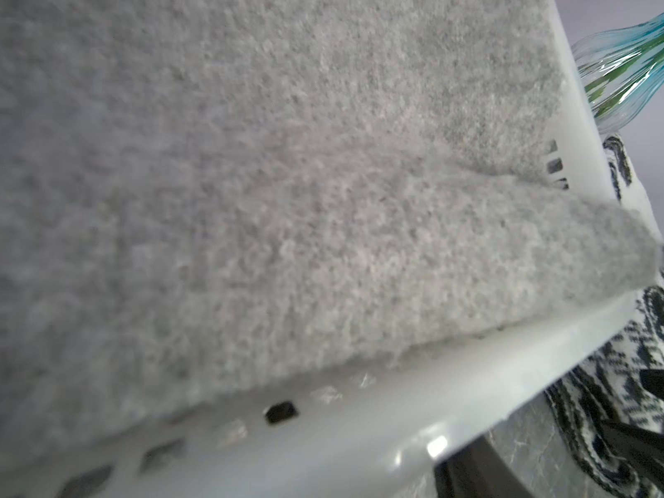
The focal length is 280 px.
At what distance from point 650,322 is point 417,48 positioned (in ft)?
1.084

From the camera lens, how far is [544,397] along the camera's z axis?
0.227 m

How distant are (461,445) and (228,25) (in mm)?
138

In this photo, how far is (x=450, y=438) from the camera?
7.2 centimetres

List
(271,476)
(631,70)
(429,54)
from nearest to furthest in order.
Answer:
(271,476), (429,54), (631,70)

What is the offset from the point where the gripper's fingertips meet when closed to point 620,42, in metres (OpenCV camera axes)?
(0.322, -0.271, 0.190)

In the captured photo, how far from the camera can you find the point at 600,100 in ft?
1.019

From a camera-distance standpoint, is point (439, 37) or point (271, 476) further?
point (439, 37)

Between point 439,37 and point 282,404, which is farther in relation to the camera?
point 439,37

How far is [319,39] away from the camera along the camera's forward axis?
4.28 inches

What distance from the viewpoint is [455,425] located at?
73mm

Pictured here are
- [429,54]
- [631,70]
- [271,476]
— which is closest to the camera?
[271,476]

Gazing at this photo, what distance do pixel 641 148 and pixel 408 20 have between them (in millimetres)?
488

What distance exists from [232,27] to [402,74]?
69 mm

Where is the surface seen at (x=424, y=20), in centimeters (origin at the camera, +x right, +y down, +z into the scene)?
(4.3, -10.0, 12.5)

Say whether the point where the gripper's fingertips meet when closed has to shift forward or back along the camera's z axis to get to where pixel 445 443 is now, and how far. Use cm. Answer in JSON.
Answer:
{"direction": "back", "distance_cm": 2.3}

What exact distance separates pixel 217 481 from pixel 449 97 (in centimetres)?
15.2

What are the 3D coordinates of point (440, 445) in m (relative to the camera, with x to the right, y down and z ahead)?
(0.029, 0.049, 0.072)

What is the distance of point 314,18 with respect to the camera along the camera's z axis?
0.109 metres

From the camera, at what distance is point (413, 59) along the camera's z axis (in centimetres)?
12.2

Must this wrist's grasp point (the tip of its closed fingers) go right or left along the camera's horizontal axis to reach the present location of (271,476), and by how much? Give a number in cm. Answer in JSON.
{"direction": "left", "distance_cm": 2.3}

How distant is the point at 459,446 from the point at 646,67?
444 mm

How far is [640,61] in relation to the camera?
0.898ft

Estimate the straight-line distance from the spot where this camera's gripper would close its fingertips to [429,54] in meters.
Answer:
0.141

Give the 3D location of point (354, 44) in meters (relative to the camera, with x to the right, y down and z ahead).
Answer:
(0.010, -0.079, 0.114)

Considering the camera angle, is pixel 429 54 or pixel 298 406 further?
pixel 429 54

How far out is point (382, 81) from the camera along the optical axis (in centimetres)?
11.6
